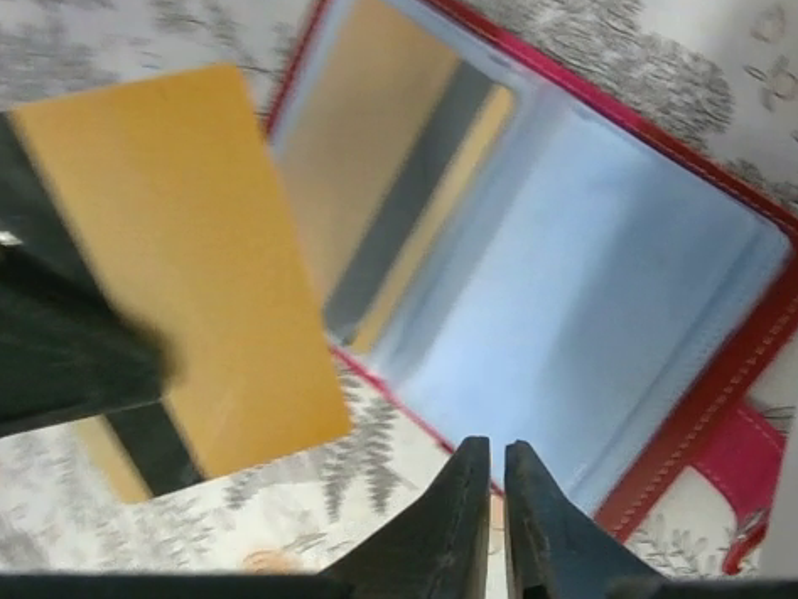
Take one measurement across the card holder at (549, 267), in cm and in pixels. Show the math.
Physical size ≈ 9.9 cm
Edge pixels: (401, 403), (600, 94)
Size in pixels = √((600 − 401)² + (403 − 94)²) = 368 px
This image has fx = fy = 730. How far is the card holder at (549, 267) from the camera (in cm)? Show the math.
Distance = focal length × physical size / size in pixels = 730 × 9.9 / 368 = 19.6 cm
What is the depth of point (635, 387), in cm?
17.8
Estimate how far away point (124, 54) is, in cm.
24.5
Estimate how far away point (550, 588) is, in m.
0.07
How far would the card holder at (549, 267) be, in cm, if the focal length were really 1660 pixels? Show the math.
Distance = focal length × physical size / size in pixels = 1660 × 9.9 / 368 = 44.7 cm
